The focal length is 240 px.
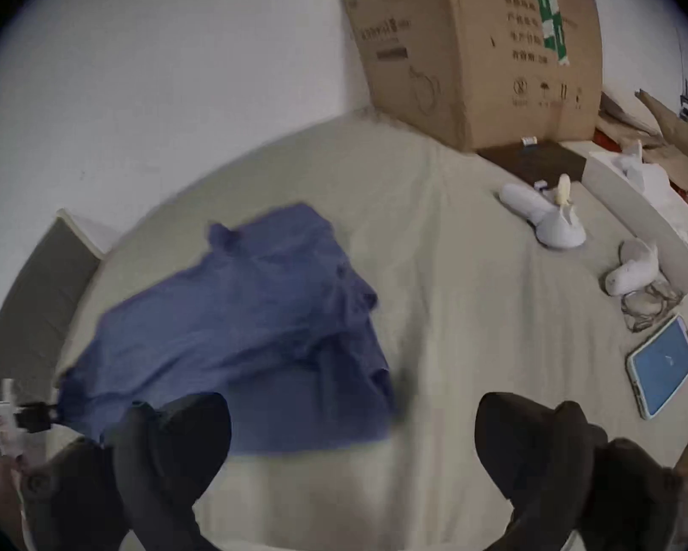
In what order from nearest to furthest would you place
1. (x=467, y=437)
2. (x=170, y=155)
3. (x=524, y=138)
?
1. (x=467, y=437)
2. (x=524, y=138)
3. (x=170, y=155)

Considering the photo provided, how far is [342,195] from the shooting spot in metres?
0.387

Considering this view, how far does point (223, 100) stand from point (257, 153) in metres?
0.270

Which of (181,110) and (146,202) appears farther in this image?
(146,202)

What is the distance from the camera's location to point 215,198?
57.9 centimetres

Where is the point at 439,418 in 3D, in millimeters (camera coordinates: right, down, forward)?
(72, 108, 154)

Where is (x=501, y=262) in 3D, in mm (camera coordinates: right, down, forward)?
(169, -16, 224)

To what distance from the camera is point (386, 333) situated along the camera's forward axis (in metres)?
0.213

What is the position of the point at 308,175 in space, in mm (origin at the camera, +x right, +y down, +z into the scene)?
(-75, -212, 479)

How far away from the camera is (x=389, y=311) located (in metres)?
0.227

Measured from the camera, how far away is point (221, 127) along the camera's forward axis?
0.734 metres

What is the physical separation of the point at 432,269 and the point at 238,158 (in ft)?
2.832

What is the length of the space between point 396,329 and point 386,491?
140 mm

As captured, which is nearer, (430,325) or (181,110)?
(430,325)

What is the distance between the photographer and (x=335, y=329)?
198 millimetres

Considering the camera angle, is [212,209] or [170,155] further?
[170,155]

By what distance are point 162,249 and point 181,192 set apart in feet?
1.478

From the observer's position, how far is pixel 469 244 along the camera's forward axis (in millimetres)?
252

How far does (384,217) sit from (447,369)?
8.43 inches

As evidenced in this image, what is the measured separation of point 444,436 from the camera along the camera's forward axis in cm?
14.3

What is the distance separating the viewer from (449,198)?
314mm

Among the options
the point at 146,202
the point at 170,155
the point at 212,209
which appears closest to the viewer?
the point at 212,209

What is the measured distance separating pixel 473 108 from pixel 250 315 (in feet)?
1.642
